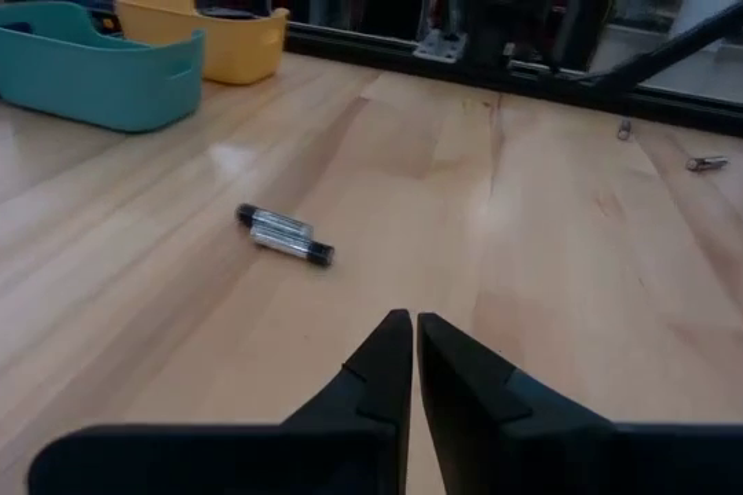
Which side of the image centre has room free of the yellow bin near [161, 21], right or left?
right
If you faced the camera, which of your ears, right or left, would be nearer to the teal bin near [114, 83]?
right
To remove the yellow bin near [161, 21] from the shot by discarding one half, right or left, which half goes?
left
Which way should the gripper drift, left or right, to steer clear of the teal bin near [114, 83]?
right
